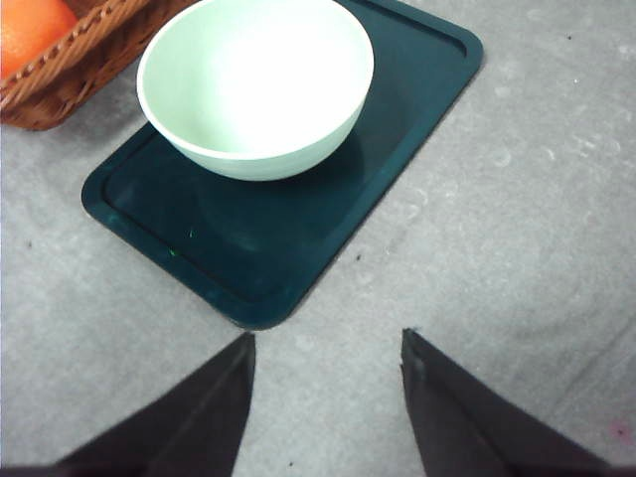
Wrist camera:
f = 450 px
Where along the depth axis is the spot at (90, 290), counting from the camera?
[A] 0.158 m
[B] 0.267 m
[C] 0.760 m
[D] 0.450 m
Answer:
B
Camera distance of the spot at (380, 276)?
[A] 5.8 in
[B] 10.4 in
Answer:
B
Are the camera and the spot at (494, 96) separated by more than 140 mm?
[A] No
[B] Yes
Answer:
B
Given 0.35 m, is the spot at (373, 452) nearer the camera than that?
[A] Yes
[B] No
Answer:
A
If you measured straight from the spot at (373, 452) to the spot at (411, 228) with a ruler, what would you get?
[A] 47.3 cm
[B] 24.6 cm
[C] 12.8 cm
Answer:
C
